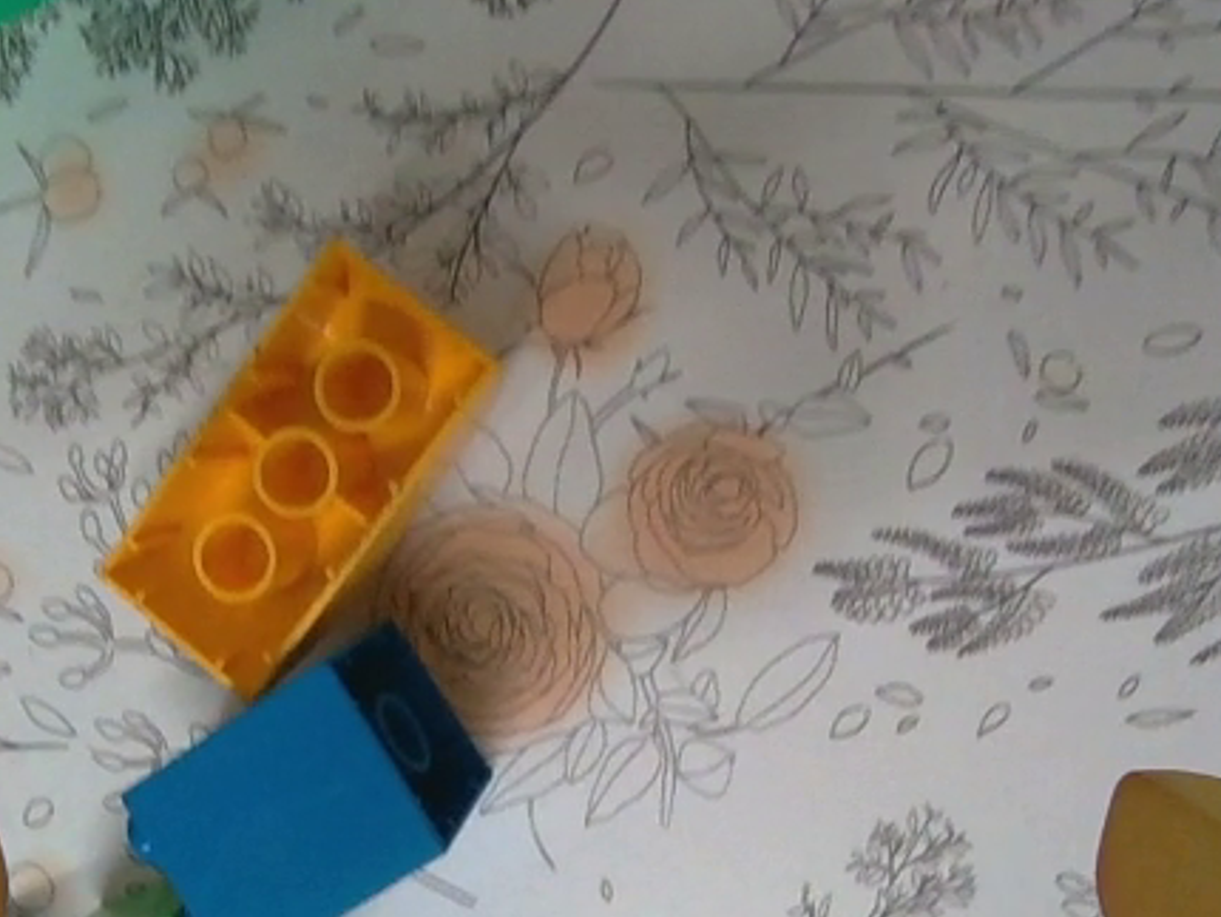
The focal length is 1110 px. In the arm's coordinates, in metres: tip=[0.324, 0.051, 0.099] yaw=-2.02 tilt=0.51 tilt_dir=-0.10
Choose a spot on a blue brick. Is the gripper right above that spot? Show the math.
Blue brick: at (305, 804)
Where the gripper would land: (648, 655)
Error right in the picture ≈ -0.046 m
Error up in the picture ≈ -0.015 m
Picture right, in the arm's axes = (cos(yaw), sin(yaw)) = (cos(-2.02), sin(-2.02)) = (-0.434, -0.901)
Picture up, in the arm's axes = (-sin(yaw), cos(yaw)) = (0.901, -0.434)
Move = error right × picture right + error up × picture up = -0.046 × (-0.434, -0.901) + (-0.015) × (0.901, -0.434) = (0.006, 0.048) m
Target = tip + move = (0.324, 0.051) + (0.006, 0.048) = (0.330, 0.099) m
Length of the move = √(0.006² + 0.048²) = 0.048 m
Lined up (within 0.02 m)? 0.048 ≥ 0.02, so no
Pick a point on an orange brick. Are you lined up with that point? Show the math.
Orange brick: at (299, 467)
Where the gripper would land: (648, 655)
Error right in the picture ≈ -0.051 m
Error up in the picture ≈ 0.031 m
Picture right, in the arm's axes = (cos(yaw), sin(yaw)) = (cos(-2.02), sin(-2.02)) = (-0.434, -0.901)
Picture up, in the arm's axes = (-sin(yaw), cos(yaw)) = (0.901, -0.434)
Move = error right × picture right + error up × picture up = -0.051 × (-0.434, -0.901) + 0.031 × (0.901, -0.434) = (0.050, 0.032) m
Target = tip + move = (0.324, 0.051) + (0.050, 0.032) = (0.374, 0.083) m
Length of the move = √(0.050² + 0.032²) = 0.059 m
Lined up (within 0.02 m)? 0.059 ≥ 0.02, so no
